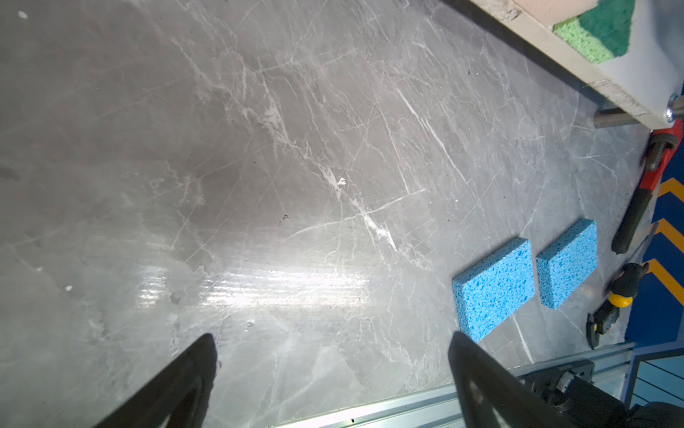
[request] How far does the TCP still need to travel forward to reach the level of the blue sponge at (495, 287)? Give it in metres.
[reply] Looks like 0.144 metres.
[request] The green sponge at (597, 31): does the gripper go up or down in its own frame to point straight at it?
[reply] The gripper should go up.
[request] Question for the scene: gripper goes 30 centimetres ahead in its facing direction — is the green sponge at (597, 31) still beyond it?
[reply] Nope.
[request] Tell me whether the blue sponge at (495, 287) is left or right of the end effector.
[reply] Right for the blue sponge at (495, 287).
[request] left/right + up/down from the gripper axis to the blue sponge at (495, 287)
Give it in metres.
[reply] The gripper should go 0.184 metres right and 0.109 metres down.
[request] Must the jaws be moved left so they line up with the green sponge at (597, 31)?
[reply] Nope.
